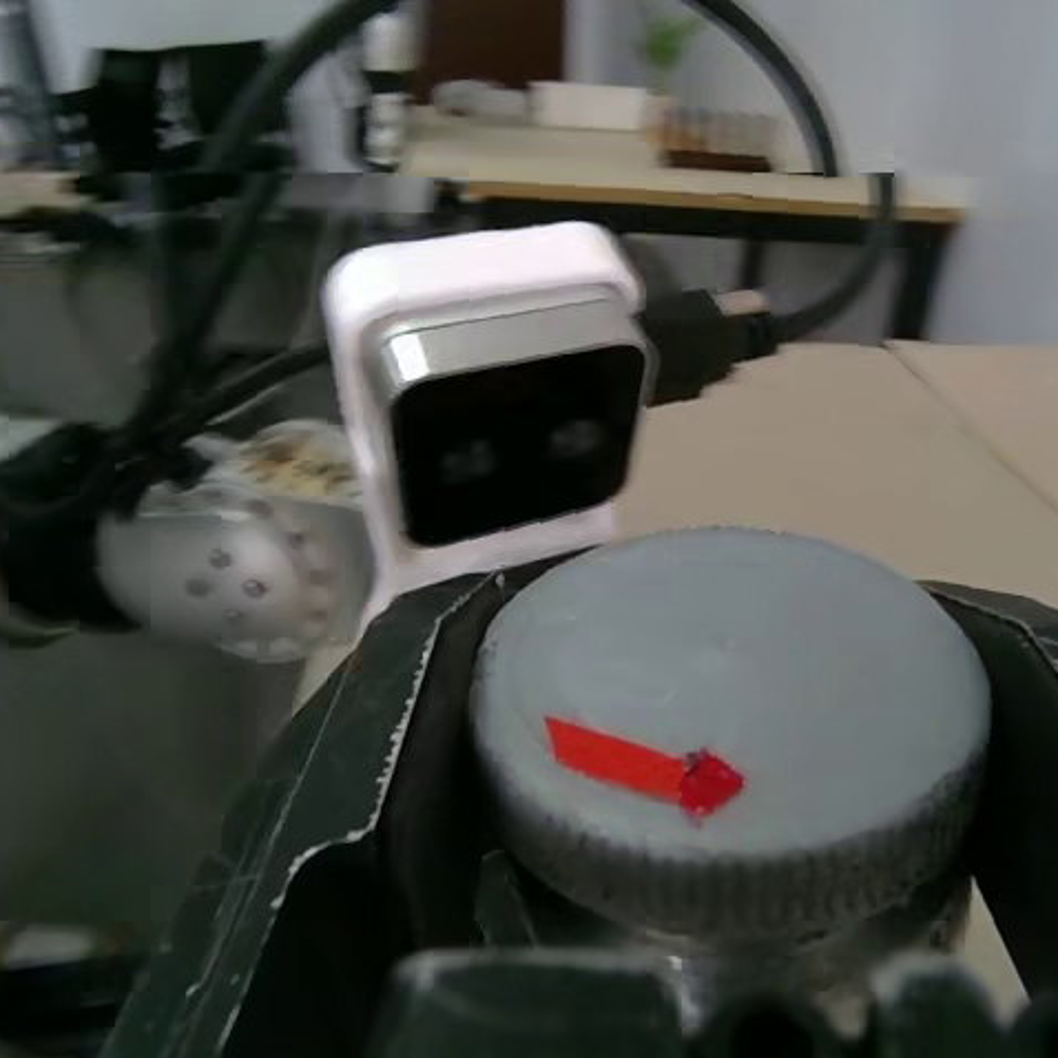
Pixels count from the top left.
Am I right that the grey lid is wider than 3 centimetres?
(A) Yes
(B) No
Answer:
A
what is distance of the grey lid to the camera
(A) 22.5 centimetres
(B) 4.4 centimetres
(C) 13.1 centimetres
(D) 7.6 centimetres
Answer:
D
